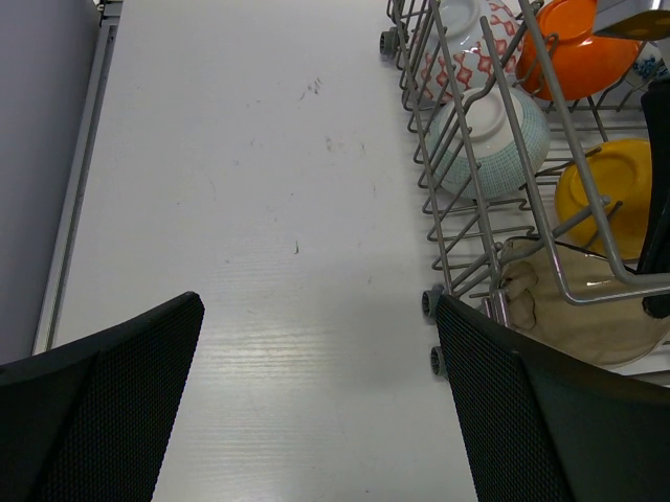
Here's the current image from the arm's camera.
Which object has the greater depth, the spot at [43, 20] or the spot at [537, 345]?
spot at [43, 20]
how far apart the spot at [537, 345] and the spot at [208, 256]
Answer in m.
0.359
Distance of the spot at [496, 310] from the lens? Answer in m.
0.257
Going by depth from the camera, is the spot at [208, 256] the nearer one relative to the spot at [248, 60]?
yes
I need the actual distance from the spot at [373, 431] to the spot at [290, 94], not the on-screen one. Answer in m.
0.382
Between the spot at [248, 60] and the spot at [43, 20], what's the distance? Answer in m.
0.223
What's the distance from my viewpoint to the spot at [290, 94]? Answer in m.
0.491
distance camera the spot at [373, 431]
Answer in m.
0.356
